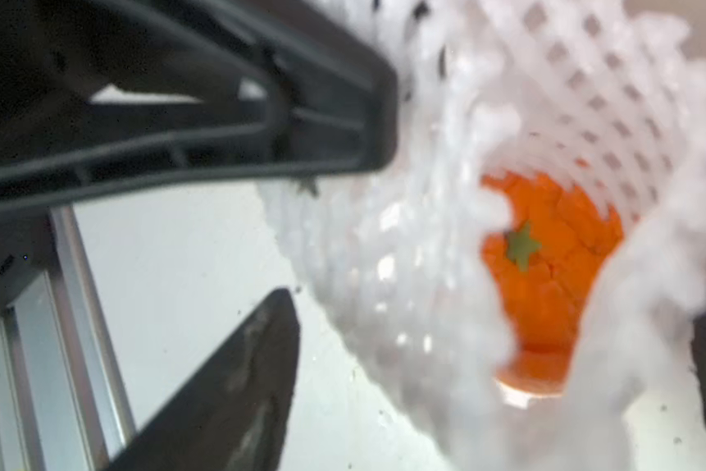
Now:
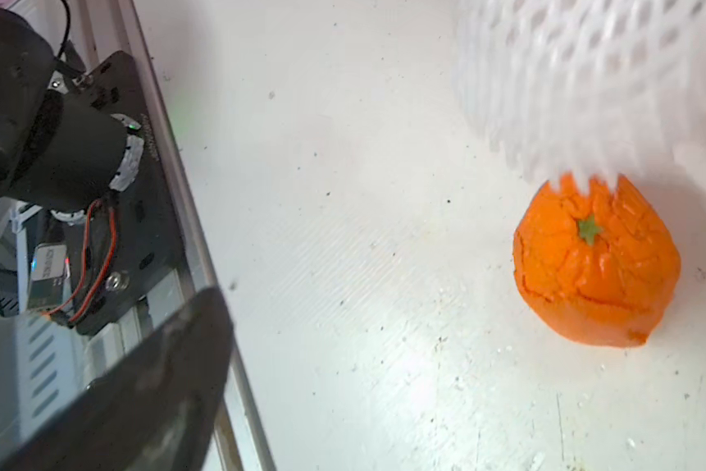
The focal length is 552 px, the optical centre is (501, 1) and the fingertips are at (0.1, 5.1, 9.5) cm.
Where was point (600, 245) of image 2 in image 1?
[540, 269]
